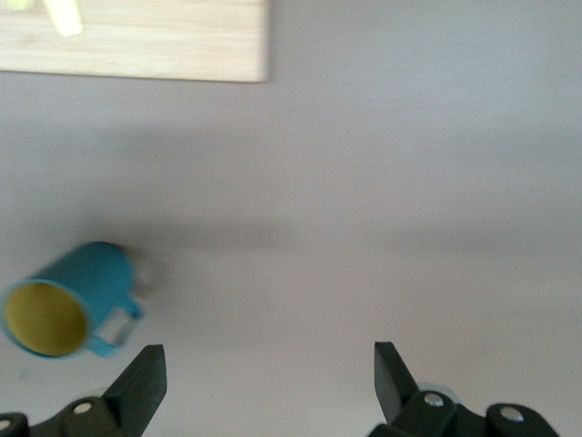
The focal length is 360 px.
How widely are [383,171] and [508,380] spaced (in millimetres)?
323

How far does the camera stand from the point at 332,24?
0.326 meters

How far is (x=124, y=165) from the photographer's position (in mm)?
367

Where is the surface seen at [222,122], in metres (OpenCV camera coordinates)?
(-0.068, -0.095, 0.354)

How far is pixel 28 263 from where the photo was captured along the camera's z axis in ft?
1.314

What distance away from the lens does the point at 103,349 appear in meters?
0.352

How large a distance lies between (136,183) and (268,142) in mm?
146

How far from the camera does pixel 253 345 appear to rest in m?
0.434

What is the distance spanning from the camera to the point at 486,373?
44.2 centimetres

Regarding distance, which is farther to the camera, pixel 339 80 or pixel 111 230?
pixel 111 230

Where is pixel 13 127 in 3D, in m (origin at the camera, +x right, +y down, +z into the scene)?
(-0.278, -0.091, 0.355)

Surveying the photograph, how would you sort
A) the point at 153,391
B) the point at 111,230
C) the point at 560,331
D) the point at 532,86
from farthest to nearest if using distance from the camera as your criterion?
the point at 560,331
the point at 111,230
the point at 532,86
the point at 153,391

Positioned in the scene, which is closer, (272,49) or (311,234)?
(272,49)

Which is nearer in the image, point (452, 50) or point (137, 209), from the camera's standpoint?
point (452, 50)

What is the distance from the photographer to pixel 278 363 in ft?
1.446

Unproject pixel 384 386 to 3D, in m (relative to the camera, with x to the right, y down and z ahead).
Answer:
(0.035, 0.063, 0.133)

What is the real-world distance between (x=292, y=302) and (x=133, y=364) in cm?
29.4

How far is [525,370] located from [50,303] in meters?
0.554

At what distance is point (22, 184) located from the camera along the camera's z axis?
14.67 inches

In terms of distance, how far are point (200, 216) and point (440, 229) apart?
0.260 m

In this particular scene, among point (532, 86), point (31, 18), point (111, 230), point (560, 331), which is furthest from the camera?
point (560, 331)

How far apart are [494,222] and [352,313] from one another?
7.35 inches

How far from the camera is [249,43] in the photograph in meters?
0.326
